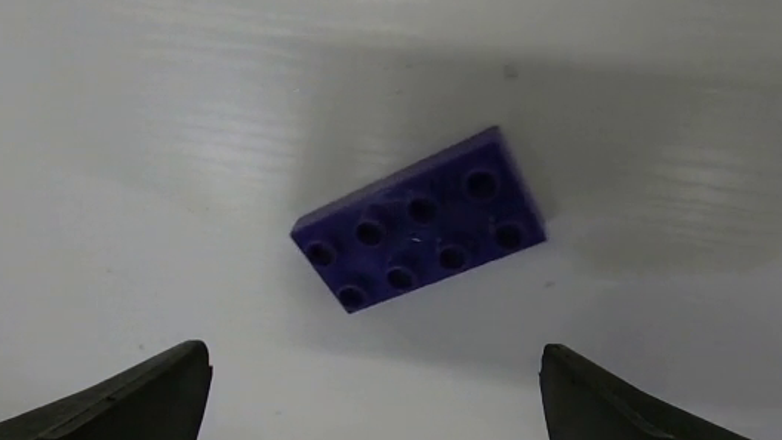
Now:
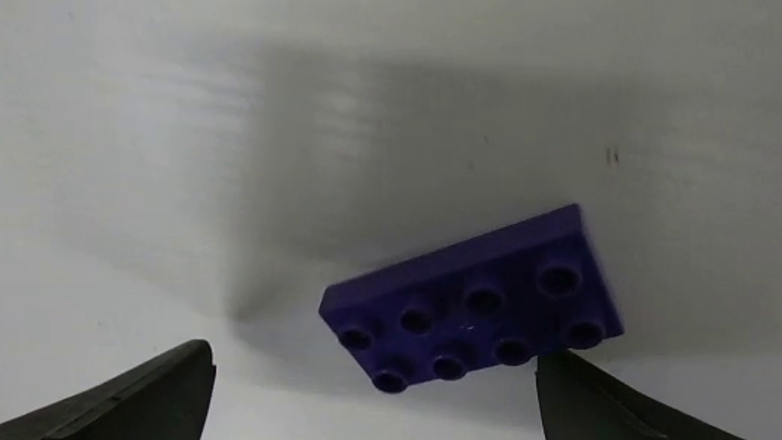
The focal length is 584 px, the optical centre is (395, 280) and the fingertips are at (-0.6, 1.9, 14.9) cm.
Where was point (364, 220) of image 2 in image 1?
[325, 146]
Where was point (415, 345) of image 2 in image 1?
[371, 259]
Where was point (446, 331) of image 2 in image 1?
[395, 243]
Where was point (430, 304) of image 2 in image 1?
[380, 217]
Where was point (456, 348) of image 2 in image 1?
[406, 259]
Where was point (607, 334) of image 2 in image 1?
[531, 238]
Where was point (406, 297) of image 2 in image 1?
[360, 211]
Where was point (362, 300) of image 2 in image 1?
[323, 215]
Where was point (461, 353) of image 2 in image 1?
[410, 263]
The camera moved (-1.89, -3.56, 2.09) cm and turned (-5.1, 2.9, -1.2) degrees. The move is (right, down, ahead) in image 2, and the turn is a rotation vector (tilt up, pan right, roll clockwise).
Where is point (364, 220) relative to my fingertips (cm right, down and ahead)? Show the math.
In image 1: (325, 146)
Lens distortion: small
Without the rotation = (325, 146) rotated by (5.1, -2.9, 1.2) degrees = (296, 87)
Shift in y = 87 − 220 = -133 px
Pixels from centre = 87 − 280 = -193 px
Depth = (focal length × move down − pixels from centre × move ahead) ÷ shift = (584 × (-3.56) − (-193) × 2.09) ÷ (-133) = (-2079.04 − (-403.37)) ÷ (-133) = -1675.67 ÷ (-133) = 12.6 cm
Right of the camera = (x − centre x) × depth ÷ focal length = (364 − 395) × 12.6 ÷ 584 = -0.7 cm
Down from the camera = (y − centre y) × depth ÷ focal length = (220 − 280) × 12.6 ÷ 584 = -1.3 cm
From the fingertips = (right, down, depth) − fingertips = (-0.7, -1.3, 12.6) − (-0.6, 1.9, 14.9) = (-0.1, -3.2, -2.3) cm
If I closed now, would that point be between the fingertips? no
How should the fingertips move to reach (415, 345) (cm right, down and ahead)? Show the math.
In image 1: (371, 259)
Lens distortion: small
Without the rotation = (371, 259) rotated by (5.1, -2.9, 1.2) degrees = (342, 206)
Shift in y = 206 − 345 = -139 px
Pixels from centre = 206 − 280 = -74 px
Depth = (focal length × move down − pixels from centre × move ahead) ÷ shift = (584 × (-3.56) − (-74) × 2.09) ÷ (-139) = (-2079.04 − (-154.66)) ÷ (-139) = -1924.38 ÷ (-139) = 13.8 cm
Right of the camera = (x − centre x) × depth ÷ focal length = (415 − 395) × 13.8 ÷ 584 = 0.5 cm
Down from the camera = (y − centre y) × depth ÷ focal length = (345 − 280) × 13.8 ÷ 584 = 1.5 cm
From the fingertips = (right, down, depth) − fingertips = (0.5, 1.5, 13.8) − (-0.6, 1.9, 14.9) = (1.1, -0.4, -1.1) cm
If I closed now, would that point be between the fingertips? maybe
